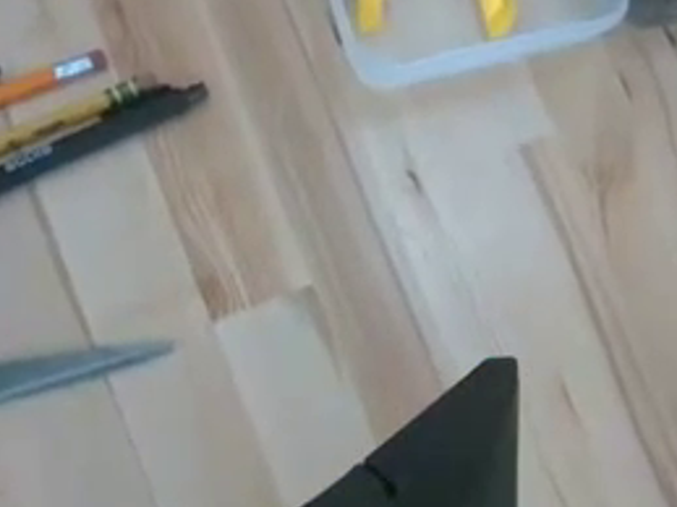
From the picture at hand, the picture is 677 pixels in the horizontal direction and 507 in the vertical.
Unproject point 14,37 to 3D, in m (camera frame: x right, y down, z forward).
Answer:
(-0.130, -0.089, 0.387)

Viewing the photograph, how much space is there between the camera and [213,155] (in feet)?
1.263

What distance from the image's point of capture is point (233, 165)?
38.5cm

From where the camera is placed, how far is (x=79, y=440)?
1.194ft

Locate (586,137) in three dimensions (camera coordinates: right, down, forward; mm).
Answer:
(120, -57, 398)

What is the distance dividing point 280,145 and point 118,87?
68mm

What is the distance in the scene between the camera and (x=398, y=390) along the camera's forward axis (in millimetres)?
374

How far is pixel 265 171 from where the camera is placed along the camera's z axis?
38.6 centimetres

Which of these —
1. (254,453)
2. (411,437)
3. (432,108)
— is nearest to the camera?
(411,437)

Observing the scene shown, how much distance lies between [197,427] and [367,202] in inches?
4.64

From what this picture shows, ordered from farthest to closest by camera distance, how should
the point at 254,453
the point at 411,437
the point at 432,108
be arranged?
the point at 432,108, the point at 254,453, the point at 411,437

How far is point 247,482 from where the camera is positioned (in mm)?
365

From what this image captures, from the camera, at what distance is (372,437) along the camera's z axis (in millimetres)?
371

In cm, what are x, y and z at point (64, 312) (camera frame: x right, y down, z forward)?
(-10.6, 2.3, 37.1)

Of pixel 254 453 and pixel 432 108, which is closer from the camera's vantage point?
pixel 254 453

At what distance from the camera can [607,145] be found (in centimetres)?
39.9

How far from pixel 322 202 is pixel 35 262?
115 mm

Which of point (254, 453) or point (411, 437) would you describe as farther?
point (254, 453)

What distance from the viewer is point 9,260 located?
373 millimetres

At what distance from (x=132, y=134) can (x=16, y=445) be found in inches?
5.15

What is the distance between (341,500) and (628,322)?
34.5 cm

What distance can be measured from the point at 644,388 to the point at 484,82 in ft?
0.539
